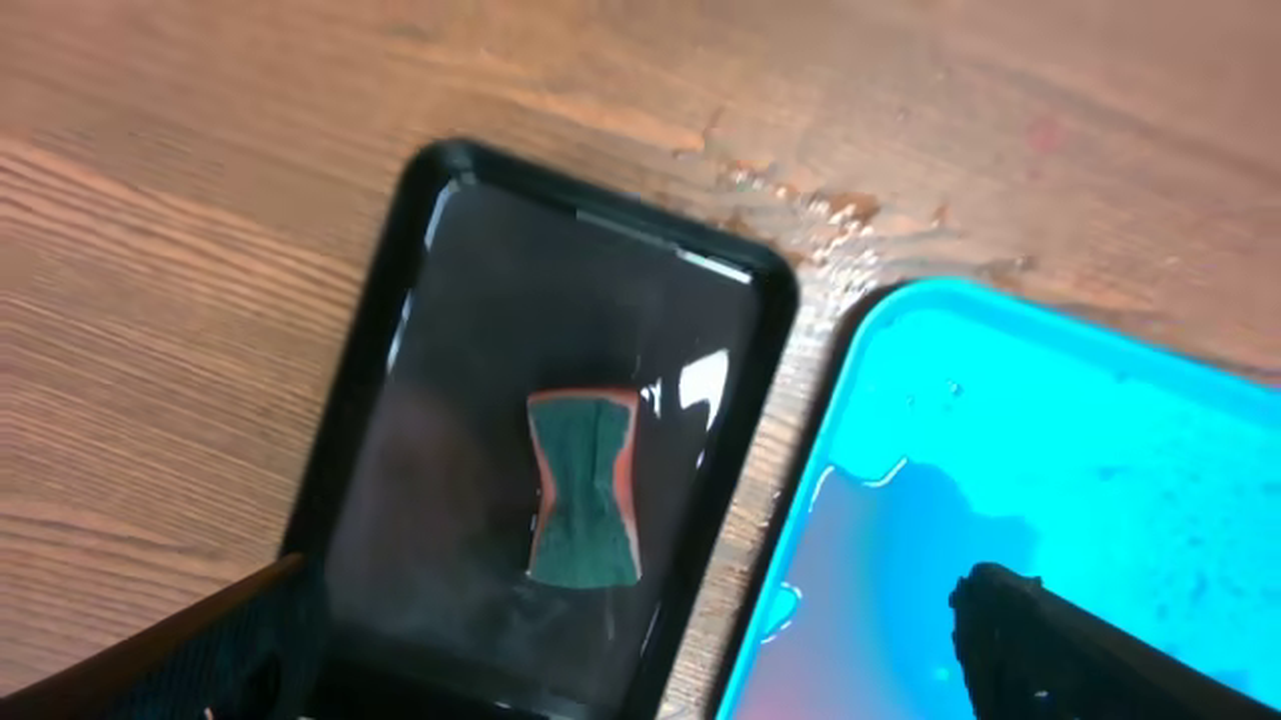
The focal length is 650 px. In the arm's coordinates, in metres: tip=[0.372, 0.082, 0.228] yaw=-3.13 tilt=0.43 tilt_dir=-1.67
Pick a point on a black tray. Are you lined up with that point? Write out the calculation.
Black tray: pixel (545, 287)
Where the gripper would land: (617, 421)
Offset right in the image ≈ -0.035 m
Offset up in the image ≈ 0.063 m
Image right, in the arm's axes = (cos(yaw), sin(yaw)) = (cos(-3.13), sin(-3.13)) = (-1.000, -0.012)
Image up, in the arm's axes = (-sin(yaw), cos(yaw)) = (0.012, -1.000)
Move = offset right × image right + offset up × image up = -0.035 × (-1.000, -0.012) + 0.063 × (0.012, -1.000) = (0.036, -0.063) m
Goal = tip + move = (0.372, 0.082) + (0.036, -0.063) = (0.408, 0.019) m
Length of the move = √(0.036² + (-0.063)²) = 0.073 m
Lined up (within 0.02 m)? 0.073 ≥ 0.02, so no
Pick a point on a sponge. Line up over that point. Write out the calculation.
Sponge: pixel (585, 553)
Where the gripper would land: (617, 421)
Offset right in the image ≈ -0.014 m
Offset up in the image ≈ -0.061 m
Image right, in the arm's axes = (cos(yaw), sin(yaw)) = (cos(-3.13), sin(-3.13)) = (-1.000, -0.012)
Image up, in the arm's axes = (-sin(yaw), cos(yaw)) = (0.012, -1.000)
Move = offset right × image right + offset up × image up = -0.014 × (-1.000, -0.012) + (-0.061) × (0.012, -1.000) = (0.013, 0.061) m
Goal = tip + move = (0.372, 0.082) + (0.013, 0.061) = (0.385, 0.143) m
Length of the move = √(0.013² + 0.061²) = 0.062 m
Lined up before the move (within 0.02 m)? 0.062 ≥ 0.02, so no
